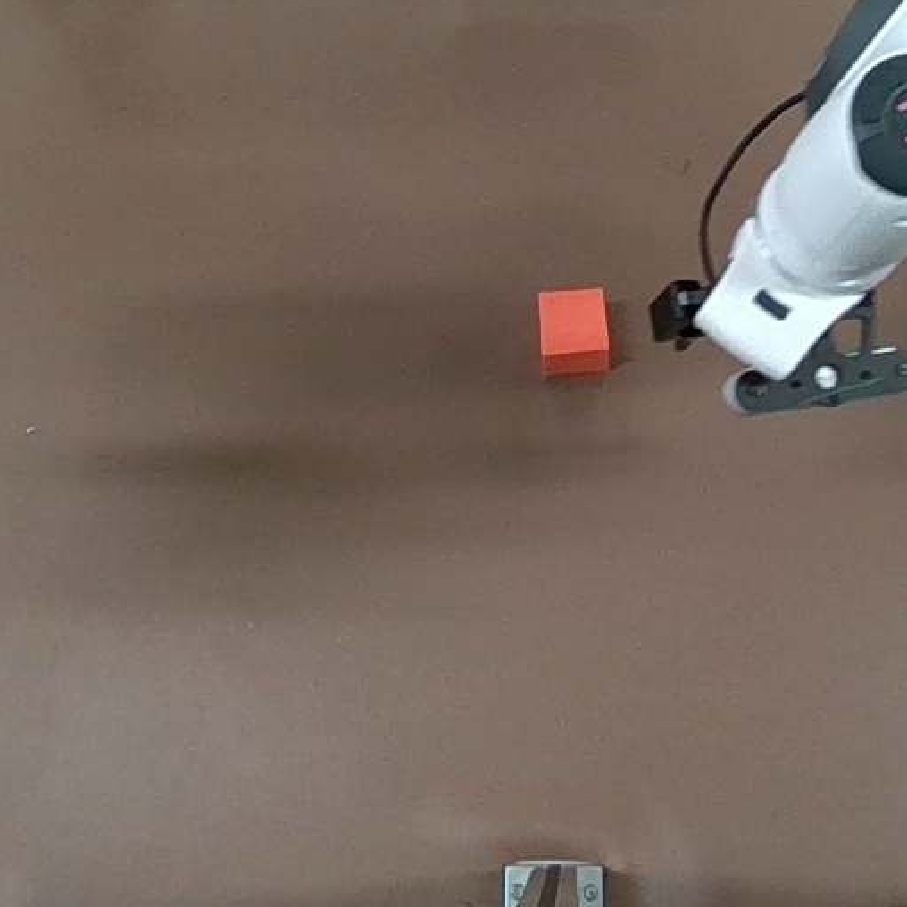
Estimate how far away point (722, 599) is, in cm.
104.4
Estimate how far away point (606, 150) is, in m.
1.207
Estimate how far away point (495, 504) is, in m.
1.077
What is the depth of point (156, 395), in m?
1.126
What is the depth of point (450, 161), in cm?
120.4
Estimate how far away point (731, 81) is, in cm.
122.8
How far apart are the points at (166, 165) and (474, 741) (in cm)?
64.5
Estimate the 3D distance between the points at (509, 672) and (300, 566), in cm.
21.2
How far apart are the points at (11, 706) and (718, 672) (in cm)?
61.6
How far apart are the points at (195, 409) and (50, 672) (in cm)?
26.1
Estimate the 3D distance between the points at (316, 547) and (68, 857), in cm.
32.0
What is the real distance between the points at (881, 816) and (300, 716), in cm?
49.7
